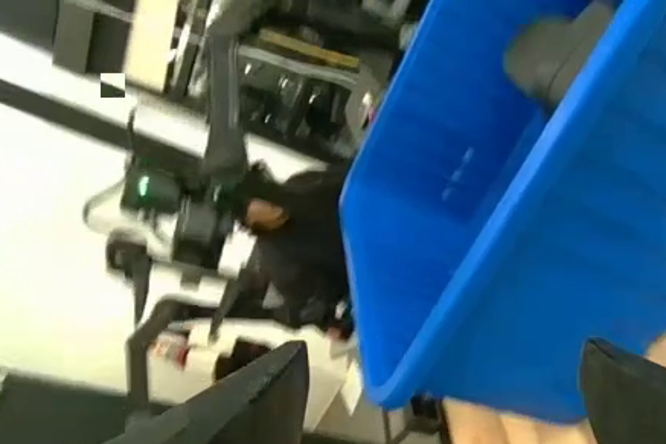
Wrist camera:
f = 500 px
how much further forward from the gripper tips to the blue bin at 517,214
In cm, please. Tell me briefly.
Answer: I'd say 19.1 cm.
